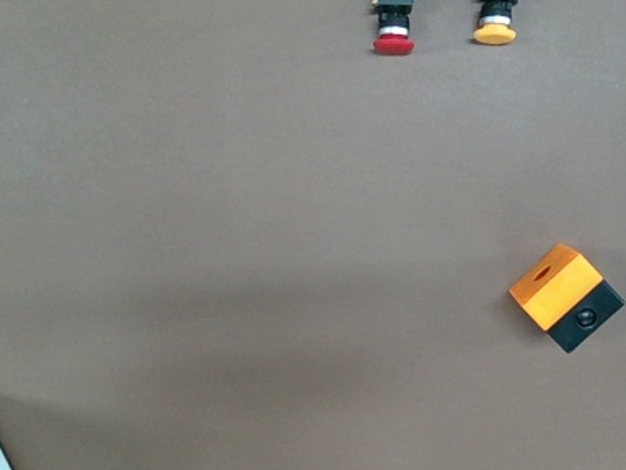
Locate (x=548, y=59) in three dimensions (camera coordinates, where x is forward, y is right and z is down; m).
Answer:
(0.599, 0.228, -0.170)

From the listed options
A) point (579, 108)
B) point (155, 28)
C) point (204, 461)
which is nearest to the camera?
point (579, 108)

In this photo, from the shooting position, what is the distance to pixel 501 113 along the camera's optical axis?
24.06 inches

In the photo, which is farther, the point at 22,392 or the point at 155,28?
the point at 22,392

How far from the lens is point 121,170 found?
2.192 ft

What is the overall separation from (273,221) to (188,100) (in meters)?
0.144

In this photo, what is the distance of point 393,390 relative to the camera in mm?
660

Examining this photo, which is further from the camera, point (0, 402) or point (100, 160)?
point (0, 402)

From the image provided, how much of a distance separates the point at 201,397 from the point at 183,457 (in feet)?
0.245

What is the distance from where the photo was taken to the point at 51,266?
691 mm

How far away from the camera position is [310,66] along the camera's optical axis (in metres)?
0.630

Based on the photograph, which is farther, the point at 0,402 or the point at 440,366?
the point at 0,402

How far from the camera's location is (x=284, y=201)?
651mm

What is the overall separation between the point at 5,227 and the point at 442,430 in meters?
0.506

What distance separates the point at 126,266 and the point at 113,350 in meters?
0.093

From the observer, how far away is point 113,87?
0.659 metres

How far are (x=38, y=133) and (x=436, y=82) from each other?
40.2cm

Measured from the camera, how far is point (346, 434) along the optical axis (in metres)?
0.673

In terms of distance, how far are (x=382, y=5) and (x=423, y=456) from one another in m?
0.461

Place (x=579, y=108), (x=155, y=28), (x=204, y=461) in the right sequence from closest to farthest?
(x=579, y=108) < (x=155, y=28) < (x=204, y=461)

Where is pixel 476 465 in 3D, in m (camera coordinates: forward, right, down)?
(0.658, 0.178, 0.251)

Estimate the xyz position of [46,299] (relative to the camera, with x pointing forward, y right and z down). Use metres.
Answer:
(0.696, -0.279, 0.069)

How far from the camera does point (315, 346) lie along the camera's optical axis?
665 mm
